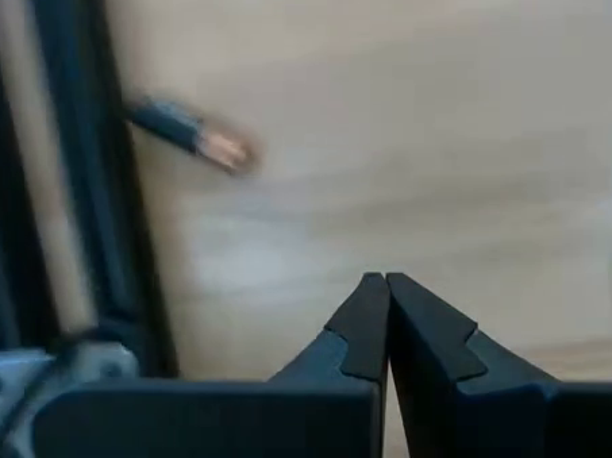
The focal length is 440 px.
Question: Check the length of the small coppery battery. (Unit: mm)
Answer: 54 millimetres

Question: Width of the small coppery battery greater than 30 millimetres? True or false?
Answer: false

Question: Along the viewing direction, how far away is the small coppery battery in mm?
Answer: 174 millimetres

